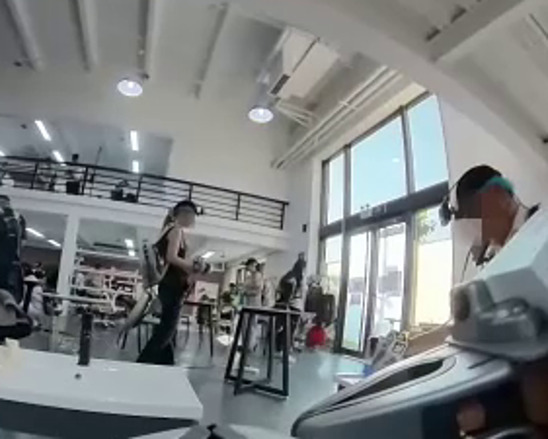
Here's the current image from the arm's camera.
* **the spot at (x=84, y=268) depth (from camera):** 556.5 cm
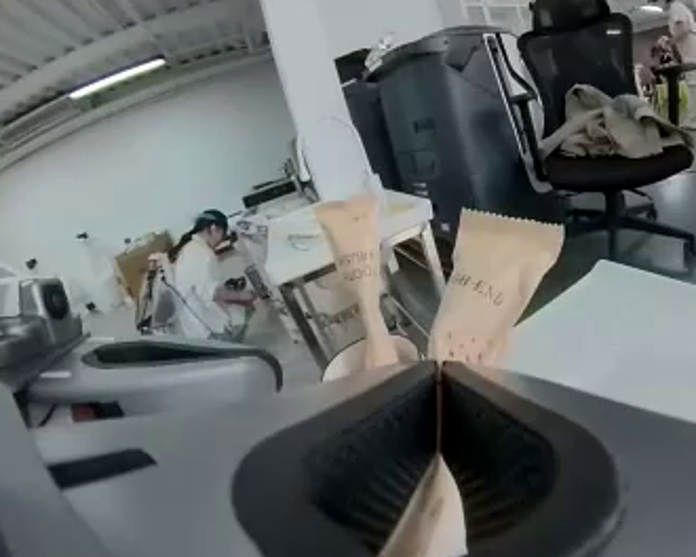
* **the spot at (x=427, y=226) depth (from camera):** 90.5 cm
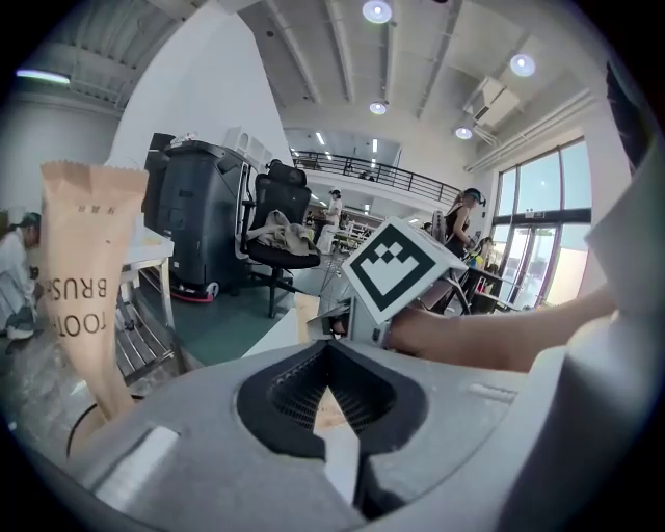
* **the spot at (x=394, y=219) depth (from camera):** 12.3 cm
